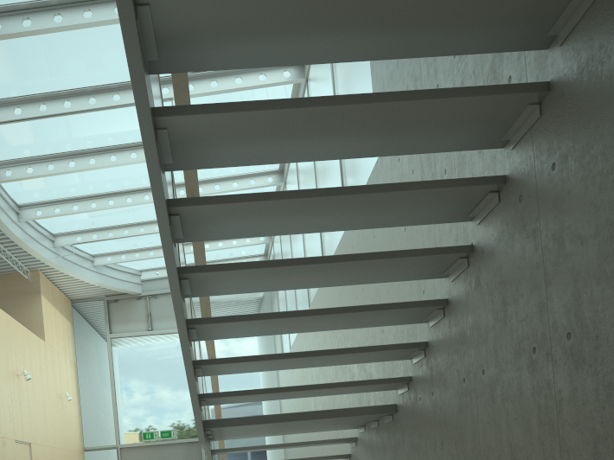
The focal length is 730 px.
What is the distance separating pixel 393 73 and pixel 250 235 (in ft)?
7.29

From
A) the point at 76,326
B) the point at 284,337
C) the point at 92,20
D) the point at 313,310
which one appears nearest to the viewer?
the point at 313,310

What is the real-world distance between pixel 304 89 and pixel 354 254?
667cm

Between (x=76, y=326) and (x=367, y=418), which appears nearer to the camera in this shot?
(x=367, y=418)

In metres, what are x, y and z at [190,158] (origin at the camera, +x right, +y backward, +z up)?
(-0.49, -3.35, 0.29)

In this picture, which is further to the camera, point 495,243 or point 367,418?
point 367,418

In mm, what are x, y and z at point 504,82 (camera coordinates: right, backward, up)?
(854, -3639, 597)

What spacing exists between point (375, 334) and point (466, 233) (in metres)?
2.42

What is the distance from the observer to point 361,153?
11.5 ft

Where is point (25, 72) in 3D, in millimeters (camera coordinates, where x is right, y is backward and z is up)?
(-3187, -9131, 1704)

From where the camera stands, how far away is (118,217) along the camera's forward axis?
1414 cm

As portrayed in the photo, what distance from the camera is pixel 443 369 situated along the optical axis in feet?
14.7

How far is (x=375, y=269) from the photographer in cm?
410

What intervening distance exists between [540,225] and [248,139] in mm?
1235

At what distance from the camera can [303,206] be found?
356 cm

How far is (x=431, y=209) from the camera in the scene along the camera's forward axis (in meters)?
3.80

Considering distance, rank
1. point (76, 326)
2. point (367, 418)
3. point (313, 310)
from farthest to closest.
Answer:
point (76, 326) → point (367, 418) → point (313, 310)

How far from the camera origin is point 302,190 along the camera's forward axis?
3.48m

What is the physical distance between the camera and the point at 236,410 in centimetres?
1702

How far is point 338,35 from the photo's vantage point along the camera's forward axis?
2952 millimetres

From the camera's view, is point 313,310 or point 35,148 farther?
point 35,148

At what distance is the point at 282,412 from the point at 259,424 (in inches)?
448

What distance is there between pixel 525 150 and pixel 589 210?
63 centimetres
